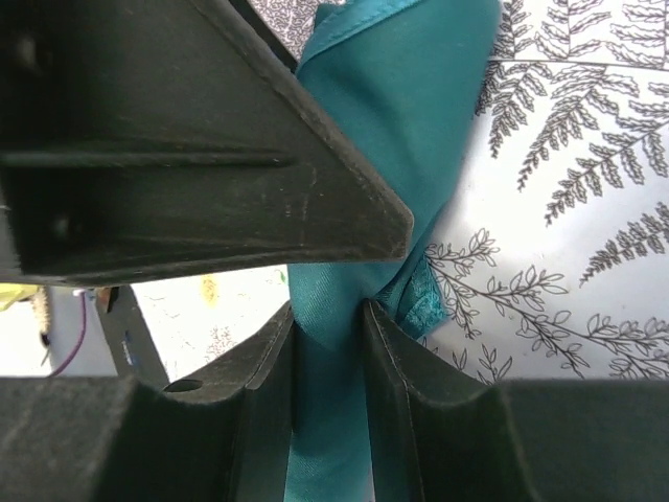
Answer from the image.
Looking through the camera, the spot at 627,120 is about 9.8 centimetres away.
Of the spot at 605,278 and the spot at 331,438, nearest the camera position is the spot at 605,278.
The depth of the spot at 280,162 is 8.2 centimetres.
Comparing the spot at 393,381 with the spot at 543,260, the nearer to the camera is the spot at 393,381.
Seen from the camera, the spot at 151,227 lies at a depth of 8.5 centimetres.
